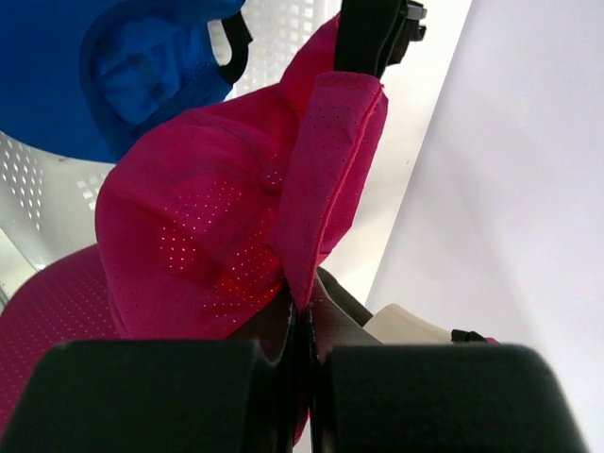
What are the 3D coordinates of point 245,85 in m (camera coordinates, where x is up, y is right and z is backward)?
(0.149, -0.062, -0.380)

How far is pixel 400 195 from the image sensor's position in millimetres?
826

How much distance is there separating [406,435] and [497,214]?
758 millimetres

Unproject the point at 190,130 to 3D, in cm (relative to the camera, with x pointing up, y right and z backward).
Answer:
(4.2, -4.9, -15.5)

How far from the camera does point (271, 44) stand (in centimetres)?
35.4

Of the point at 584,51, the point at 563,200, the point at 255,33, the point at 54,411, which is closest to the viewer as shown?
the point at 54,411

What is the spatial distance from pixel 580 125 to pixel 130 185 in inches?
25.28

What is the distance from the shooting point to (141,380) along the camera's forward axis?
3.2 cm

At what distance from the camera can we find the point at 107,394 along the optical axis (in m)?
0.03

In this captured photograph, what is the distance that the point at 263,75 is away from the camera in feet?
1.21

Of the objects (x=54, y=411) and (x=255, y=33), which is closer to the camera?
(x=54, y=411)

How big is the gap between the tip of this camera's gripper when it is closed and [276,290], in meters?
0.02

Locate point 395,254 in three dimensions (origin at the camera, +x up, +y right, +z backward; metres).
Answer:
(-0.063, 0.232, -0.943)

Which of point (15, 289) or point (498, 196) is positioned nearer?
point (15, 289)

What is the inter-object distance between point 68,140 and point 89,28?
0.258ft

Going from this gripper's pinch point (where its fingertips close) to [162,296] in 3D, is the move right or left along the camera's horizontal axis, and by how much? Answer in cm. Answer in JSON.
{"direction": "left", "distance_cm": 5.1}

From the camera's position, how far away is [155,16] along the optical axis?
28.6 cm

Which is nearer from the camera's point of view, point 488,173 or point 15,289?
point 15,289

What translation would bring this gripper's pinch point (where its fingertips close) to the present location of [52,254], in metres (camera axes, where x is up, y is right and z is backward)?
(0.000, -0.179, -0.111)

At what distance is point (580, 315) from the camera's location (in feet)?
2.12

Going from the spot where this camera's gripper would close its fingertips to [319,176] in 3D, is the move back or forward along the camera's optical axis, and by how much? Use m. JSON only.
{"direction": "back", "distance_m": 0.031}

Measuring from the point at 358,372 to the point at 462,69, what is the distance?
73.6 centimetres

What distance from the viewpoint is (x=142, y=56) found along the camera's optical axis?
31.1cm

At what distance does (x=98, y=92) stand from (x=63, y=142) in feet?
0.19

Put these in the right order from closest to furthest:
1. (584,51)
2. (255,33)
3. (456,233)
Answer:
(255,33)
(584,51)
(456,233)

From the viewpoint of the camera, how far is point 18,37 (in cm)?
21.5
